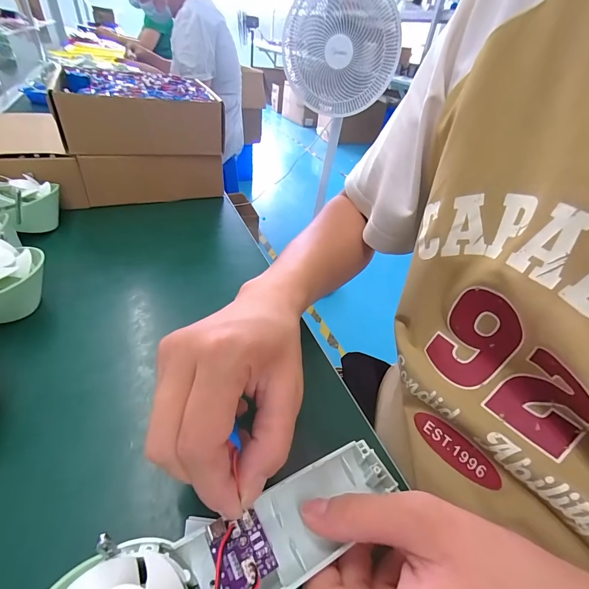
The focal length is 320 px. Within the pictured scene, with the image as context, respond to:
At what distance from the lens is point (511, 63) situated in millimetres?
184

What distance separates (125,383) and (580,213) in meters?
0.310

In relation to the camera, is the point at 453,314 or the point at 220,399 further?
the point at 453,314

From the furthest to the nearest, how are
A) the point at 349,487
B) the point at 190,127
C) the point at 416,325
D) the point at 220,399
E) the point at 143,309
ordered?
the point at 190,127 > the point at 143,309 > the point at 416,325 > the point at 349,487 > the point at 220,399

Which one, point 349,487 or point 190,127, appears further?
point 190,127

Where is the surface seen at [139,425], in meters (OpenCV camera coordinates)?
(-0.106, 0.089, 0.218)

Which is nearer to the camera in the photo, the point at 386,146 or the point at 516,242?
the point at 516,242

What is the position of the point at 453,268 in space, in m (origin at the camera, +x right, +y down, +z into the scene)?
(0.116, -0.019, 0.235)

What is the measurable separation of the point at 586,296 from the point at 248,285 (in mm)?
202

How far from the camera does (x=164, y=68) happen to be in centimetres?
161.6

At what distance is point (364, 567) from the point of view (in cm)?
16.0

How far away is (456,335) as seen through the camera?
0.250 metres

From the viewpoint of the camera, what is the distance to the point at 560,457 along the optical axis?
19.9 cm

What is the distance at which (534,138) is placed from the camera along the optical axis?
0.185m

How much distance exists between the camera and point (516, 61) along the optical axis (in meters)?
0.182

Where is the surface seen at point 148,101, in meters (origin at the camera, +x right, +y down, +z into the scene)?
(-0.185, -0.244, 0.405)

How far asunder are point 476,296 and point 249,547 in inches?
8.04

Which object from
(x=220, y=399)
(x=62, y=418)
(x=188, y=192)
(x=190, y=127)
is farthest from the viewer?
(x=188, y=192)

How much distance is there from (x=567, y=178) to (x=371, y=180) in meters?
0.161

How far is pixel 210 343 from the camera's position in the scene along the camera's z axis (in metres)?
0.151

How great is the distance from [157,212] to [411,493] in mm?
483

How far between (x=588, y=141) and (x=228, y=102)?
5.571 ft

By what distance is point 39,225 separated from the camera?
38.5 centimetres
